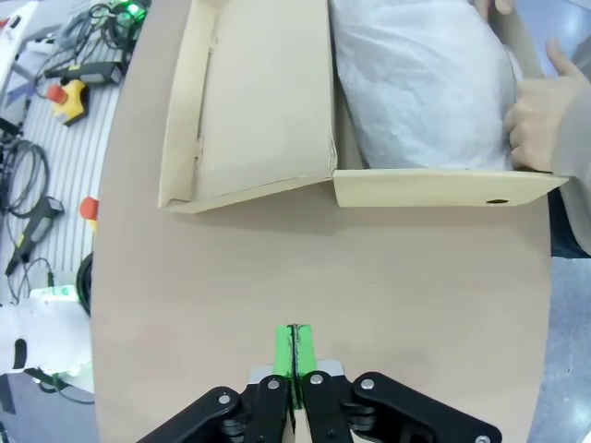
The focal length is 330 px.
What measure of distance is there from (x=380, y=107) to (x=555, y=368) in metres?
1.43

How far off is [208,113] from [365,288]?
0.970 feet

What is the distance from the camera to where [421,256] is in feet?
1.13

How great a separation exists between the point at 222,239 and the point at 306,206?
0.10m

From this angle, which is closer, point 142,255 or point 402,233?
point 402,233

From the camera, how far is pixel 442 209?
347 mm

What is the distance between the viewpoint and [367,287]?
1.148 ft

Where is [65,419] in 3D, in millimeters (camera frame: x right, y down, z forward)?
(-1232, 1021, 1276)

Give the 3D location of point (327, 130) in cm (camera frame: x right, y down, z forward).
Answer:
(2.6, -8.0, 26.5)

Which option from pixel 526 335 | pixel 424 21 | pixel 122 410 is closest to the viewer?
pixel 424 21

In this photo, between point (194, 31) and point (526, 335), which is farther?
point (194, 31)

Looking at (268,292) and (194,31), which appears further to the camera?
(194,31)

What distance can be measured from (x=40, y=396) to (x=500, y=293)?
84.26 inches

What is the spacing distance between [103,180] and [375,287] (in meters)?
0.40

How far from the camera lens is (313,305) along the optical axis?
35.7 centimetres

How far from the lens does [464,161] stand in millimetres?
266

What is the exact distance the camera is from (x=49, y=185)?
2.064 feet

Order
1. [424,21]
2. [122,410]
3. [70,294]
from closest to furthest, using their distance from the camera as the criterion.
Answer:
[424,21], [122,410], [70,294]

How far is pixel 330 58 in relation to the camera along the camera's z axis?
0.27m

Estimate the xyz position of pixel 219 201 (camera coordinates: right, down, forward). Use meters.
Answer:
(-0.077, -0.028, 0.336)

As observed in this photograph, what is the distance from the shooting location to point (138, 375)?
15.00 inches

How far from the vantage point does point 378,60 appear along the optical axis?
29.6 centimetres

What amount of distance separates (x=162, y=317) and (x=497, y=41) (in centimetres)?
49.4
